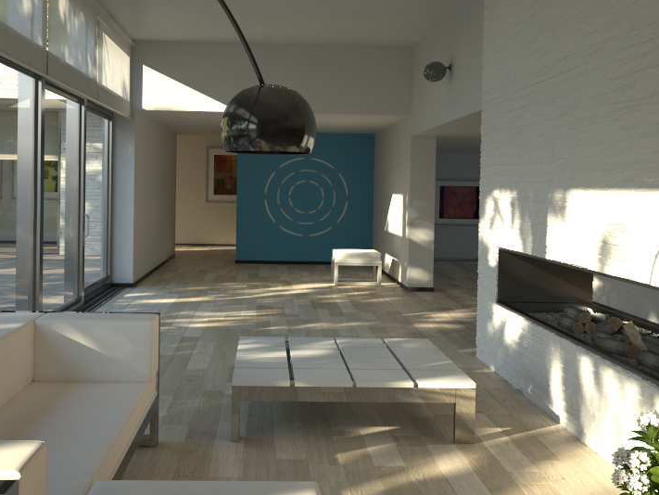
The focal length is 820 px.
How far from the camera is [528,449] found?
416 centimetres

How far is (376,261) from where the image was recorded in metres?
10.9

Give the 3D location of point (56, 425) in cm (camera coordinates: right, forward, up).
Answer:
(-102, 305, -66)

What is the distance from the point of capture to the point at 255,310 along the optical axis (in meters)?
8.46

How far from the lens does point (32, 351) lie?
12.0ft

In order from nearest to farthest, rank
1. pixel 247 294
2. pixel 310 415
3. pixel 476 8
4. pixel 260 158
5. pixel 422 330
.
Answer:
1. pixel 310 415
2. pixel 476 8
3. pixel 422 330
4. pixel 247 294
5. pixel 260 158

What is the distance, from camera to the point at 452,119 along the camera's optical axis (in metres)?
7.97

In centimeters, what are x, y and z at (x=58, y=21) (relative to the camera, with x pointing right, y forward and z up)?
(-217, 643, 181)

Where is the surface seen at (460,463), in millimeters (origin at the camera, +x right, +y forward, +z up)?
(604, 3907, -1002)

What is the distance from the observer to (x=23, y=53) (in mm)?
5521

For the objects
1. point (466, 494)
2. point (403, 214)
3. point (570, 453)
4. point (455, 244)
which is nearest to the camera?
point (466, 494)

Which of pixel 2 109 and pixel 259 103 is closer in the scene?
pixel 259 103

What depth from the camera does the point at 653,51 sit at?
11.5 ft

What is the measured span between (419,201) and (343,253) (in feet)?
4.10

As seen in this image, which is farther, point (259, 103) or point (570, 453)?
point (570, 453)

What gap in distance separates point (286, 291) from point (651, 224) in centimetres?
685

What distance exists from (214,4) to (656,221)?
551cm

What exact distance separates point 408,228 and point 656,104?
22.7 feet

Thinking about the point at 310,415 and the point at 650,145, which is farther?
the point at 310,415

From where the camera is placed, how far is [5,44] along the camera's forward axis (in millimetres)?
5121

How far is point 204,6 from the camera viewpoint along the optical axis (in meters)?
8.00

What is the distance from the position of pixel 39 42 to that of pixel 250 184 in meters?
7.73

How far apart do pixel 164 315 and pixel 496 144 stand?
3.77 m
